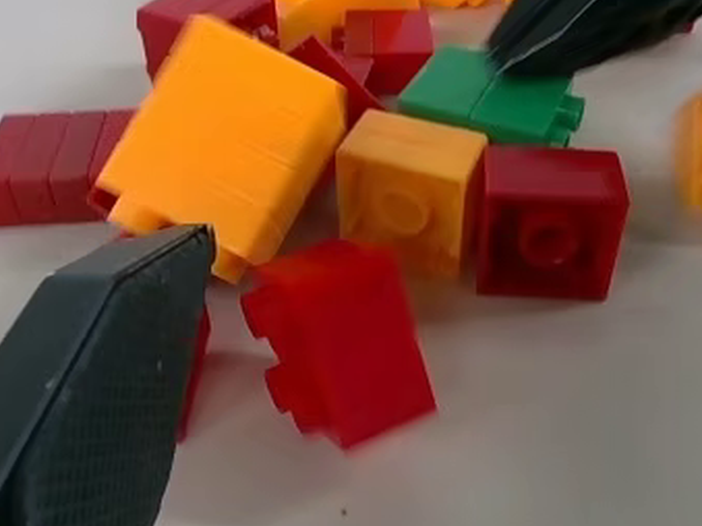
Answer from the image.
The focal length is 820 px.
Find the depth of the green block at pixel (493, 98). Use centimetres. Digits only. 19.7
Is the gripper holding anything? It doesn't seem to be gripping anything, as its fingers look wide apart.
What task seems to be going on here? The gripper seems to be picking up or sorting toy blocks.
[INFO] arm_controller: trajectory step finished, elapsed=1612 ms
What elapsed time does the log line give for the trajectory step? The log gives an elapsed time of 1612 ms.
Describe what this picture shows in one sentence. Red, orange and green plastic building blocks lie scattered on a pale surface, with dark gripper fingers at the left and top right and some of the scene blurred.
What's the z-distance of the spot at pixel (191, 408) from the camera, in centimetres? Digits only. 17.1
